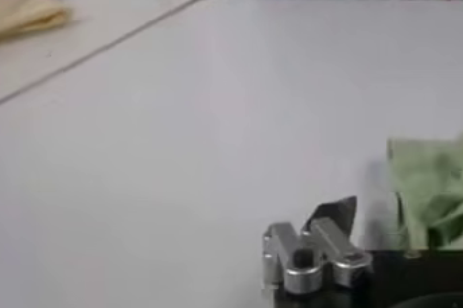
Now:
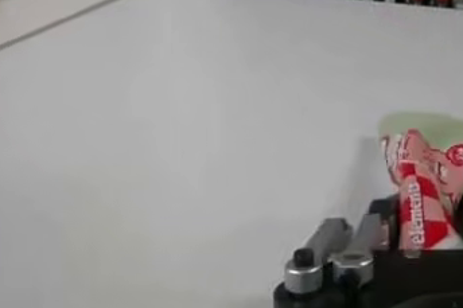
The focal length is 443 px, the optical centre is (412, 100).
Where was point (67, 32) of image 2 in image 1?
[127, 47]
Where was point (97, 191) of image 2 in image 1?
[153, 162]
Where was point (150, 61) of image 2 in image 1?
[192, 64]
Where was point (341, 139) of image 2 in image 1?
[348, 114]
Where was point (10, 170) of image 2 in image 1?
[90, 150]
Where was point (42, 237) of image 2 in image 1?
[115, 193]
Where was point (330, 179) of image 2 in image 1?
[336, 145]
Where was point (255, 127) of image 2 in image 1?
[276, 109]
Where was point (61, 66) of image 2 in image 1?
[123, 73]
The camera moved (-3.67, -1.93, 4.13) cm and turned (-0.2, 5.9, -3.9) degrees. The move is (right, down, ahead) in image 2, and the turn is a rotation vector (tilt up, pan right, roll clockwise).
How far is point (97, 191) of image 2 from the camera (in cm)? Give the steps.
Same point in image 1: (153, 162)
Lens distortion: small
With the camera's turn undone = (153, 162) rotated by (0.2, -5.9, 3.9) degrees = (84, 144)
Shift in y = 144 − 191 = -47 px
Pixels from centre = 144 − 100 = 44 px
Depth = (focal length × move down − pixels from centre × move ahead) ÷ shift = (443 × (-1.93) − 44 × 4.13) ÷ (-47) = (-854.99 − 181.72) ÷ (-47) = -1036.71 ÷ (-47) = 22.1 cm
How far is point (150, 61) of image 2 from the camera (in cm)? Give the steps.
Same point in image 1: (192, 64)
Lens distortion: small
With the camera's turn undone = (192, 64) rotated by (0.2, -5.9, 3.9) degrees = (135, 43)
Shift in y = 43 − 61 = -18 px
Pixels from centre = 43 − 100 = -57 px
Depth = (focal length × move down − pixels from centre × move ahead) ÷ shift = (443 × (-1.93) − (-57) × 4.13) ÷ (-18) = (-854.99 − (-235.41)) ÷ (-18) = -619.58 ÷ (-18) = 34.4 cm
